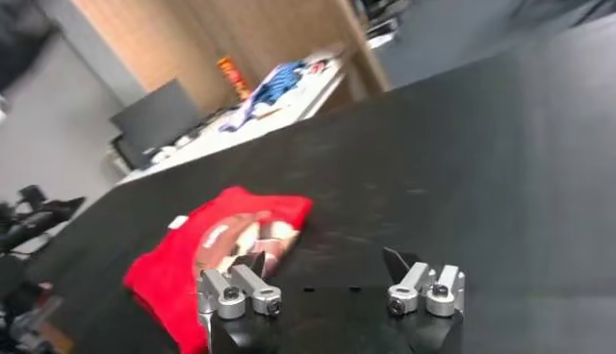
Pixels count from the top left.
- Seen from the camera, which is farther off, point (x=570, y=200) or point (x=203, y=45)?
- Point (x=203, y=45).
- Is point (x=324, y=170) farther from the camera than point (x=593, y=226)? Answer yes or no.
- Yes.
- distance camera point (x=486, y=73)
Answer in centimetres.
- About 48.7 cm.
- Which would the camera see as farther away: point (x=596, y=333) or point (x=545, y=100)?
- Point (x=545, y=100).
